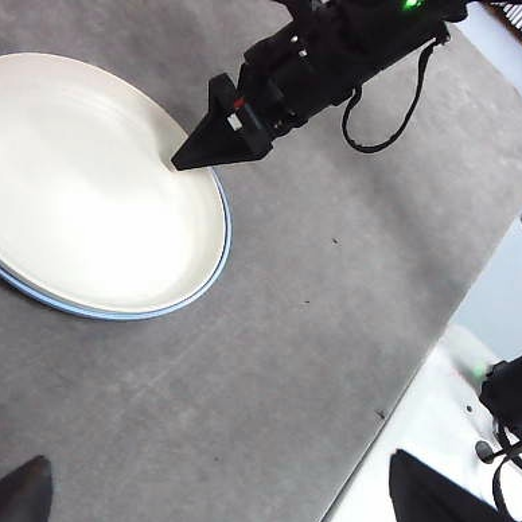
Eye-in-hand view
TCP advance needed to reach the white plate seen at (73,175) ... 13.6 inches.
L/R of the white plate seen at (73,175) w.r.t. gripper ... Left.
